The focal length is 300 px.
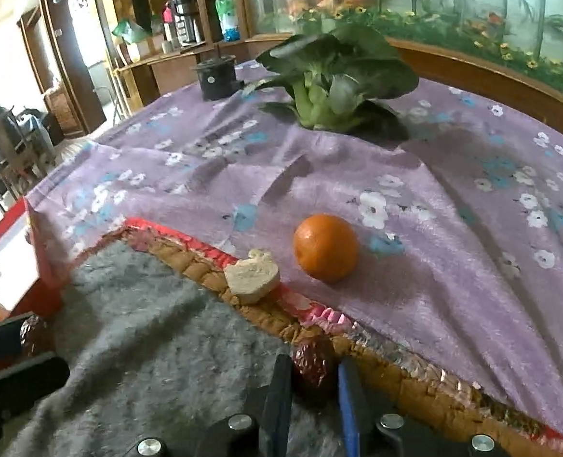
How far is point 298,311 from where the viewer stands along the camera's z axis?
13.5 centimetres

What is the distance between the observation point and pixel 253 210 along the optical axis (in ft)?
0.65

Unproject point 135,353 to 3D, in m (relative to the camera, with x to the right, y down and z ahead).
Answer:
(-0.079, 0.061, 0.133)

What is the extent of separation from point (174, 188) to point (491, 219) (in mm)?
256

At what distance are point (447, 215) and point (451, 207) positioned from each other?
0.01 m

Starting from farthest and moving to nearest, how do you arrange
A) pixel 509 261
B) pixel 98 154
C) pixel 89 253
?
pixel 98 154 > pixel 89 253 > pixel 509 261

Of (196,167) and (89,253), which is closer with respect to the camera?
(89,253)

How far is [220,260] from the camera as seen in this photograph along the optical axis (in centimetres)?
16.6

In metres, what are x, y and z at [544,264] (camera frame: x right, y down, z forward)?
(0.178, 0.014, 0.144)

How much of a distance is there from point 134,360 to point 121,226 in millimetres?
119

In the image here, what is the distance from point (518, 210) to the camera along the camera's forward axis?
7.21 inches

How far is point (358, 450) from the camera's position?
5.8cm

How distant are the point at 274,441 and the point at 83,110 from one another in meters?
3.96

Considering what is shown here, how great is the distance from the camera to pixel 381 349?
0.379ft

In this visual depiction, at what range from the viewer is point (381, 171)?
21.8cm

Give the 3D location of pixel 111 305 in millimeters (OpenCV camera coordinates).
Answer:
(-109, 42, 162)

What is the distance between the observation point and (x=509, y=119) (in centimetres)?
31.1

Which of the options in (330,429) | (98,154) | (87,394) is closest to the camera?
(330,429)

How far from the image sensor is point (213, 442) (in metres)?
0.06

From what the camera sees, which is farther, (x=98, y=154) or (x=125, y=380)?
(x=98, y=154)

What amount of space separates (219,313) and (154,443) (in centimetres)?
8.5

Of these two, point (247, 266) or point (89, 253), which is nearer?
point (247, 266)

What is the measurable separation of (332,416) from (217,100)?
434mm
